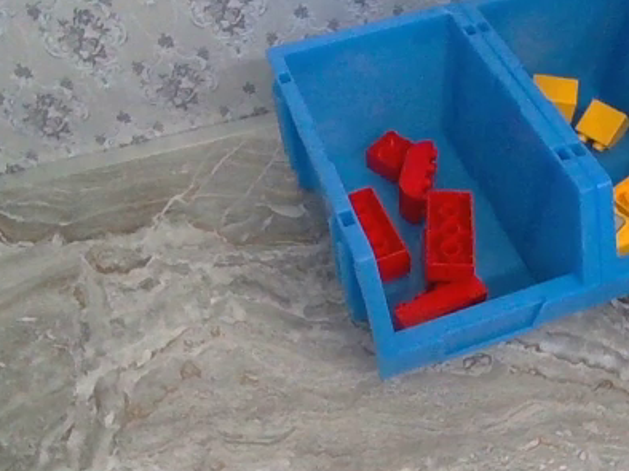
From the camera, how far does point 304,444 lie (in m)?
0.402

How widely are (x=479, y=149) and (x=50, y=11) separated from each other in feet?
1.135

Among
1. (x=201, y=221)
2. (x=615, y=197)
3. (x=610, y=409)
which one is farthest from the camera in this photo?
(x=201, y=221)

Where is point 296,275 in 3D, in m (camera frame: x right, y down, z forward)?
(-0.013, 0.031, 0.485)

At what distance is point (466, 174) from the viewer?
1.722 ft

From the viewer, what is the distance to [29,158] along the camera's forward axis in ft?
1.979

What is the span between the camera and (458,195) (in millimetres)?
441

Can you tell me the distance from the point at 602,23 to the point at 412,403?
0.361m

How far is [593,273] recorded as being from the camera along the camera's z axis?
384 mm

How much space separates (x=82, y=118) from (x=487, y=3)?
0.360 metres

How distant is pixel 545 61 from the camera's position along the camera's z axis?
0.538 m

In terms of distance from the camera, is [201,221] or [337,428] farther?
[201,221]

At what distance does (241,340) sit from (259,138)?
0.207 m

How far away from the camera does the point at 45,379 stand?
0.453m

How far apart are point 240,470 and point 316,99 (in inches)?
11.02

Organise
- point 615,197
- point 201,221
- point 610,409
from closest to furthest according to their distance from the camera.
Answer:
point 610,409, point 615,197, point 201,221

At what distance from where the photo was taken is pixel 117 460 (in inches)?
16.13

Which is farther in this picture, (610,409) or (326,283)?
(326,283)

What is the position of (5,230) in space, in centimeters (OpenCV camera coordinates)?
(-25.6, -0.3, 54.4)

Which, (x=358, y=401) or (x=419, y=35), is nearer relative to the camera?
(x=358, y=401)

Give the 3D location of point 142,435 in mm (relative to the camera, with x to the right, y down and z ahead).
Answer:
(-114, 134, 419)

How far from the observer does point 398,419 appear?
40.5 centimetres

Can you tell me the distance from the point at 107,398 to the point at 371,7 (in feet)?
1.278
